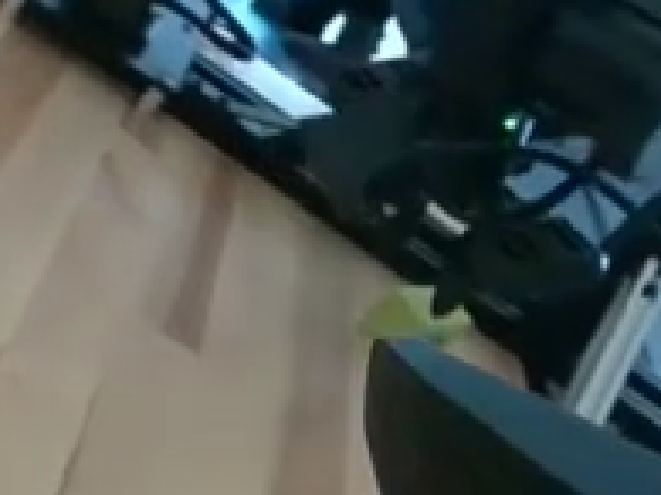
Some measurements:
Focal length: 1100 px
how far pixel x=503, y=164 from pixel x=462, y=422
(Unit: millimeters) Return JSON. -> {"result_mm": 488}
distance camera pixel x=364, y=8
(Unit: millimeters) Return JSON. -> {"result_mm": 3272}
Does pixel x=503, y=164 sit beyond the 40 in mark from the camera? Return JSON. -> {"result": false}
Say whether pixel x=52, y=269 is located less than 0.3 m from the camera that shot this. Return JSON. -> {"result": false}
